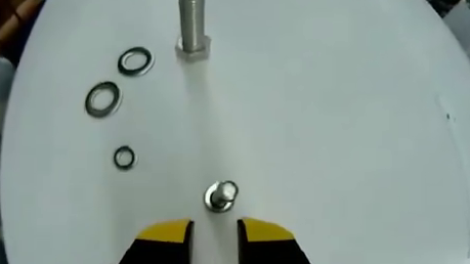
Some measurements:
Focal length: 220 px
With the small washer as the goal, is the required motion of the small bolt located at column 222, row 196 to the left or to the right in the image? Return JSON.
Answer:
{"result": "left"}
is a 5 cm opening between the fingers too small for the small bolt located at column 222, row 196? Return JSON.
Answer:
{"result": false}
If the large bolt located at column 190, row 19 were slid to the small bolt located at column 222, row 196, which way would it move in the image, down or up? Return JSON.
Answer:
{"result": "down"}
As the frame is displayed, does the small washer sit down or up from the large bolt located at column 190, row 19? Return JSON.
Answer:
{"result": "down"}
